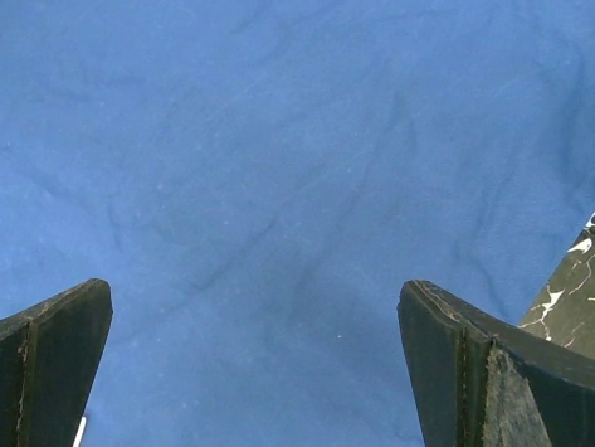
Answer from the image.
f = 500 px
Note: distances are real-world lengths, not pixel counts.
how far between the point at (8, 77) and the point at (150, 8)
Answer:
~9.8cm
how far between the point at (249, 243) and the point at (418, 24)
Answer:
~16.2cm
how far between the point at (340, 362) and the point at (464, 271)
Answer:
~8.5cm
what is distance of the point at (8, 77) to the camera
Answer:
~30.0cm
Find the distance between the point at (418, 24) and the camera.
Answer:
~29.4cm
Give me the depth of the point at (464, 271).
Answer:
~27.5cm
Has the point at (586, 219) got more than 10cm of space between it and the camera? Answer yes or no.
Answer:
yes
